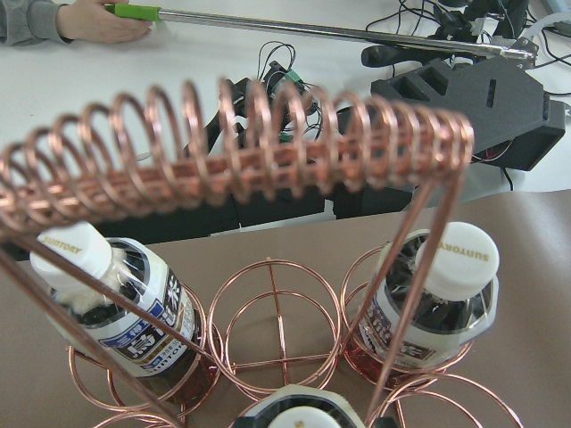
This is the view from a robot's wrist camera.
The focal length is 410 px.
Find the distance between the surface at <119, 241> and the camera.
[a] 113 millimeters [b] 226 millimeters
b
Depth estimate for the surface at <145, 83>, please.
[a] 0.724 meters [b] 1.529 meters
a
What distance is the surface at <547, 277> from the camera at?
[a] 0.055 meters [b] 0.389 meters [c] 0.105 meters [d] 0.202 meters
b
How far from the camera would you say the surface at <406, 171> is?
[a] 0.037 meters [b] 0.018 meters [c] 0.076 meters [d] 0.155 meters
c
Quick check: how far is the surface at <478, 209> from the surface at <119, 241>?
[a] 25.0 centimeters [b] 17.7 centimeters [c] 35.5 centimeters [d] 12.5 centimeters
c
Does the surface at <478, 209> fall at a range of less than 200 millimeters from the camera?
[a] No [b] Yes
a
